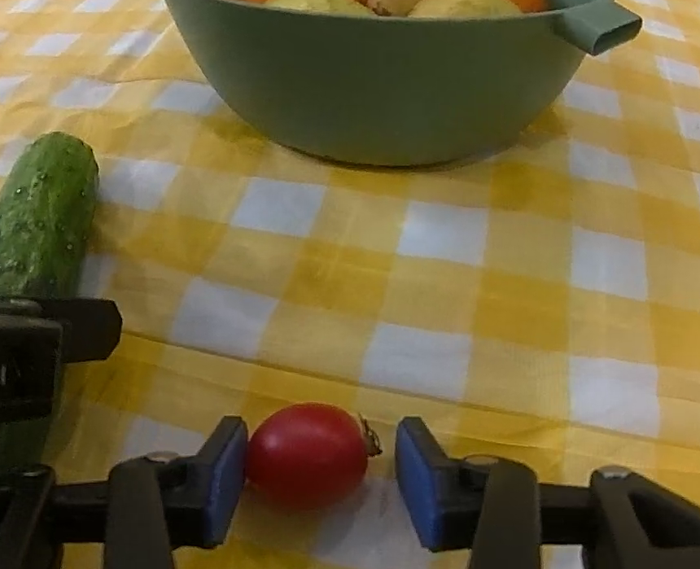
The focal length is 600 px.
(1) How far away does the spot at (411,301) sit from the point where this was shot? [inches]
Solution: 7.8in
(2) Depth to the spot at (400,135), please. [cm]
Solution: 20.8cm
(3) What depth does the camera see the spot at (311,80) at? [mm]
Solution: 187mm
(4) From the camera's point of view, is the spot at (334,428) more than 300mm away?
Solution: no
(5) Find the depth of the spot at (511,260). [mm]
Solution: 208mm
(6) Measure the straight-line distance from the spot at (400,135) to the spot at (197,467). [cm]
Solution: 14.4cm
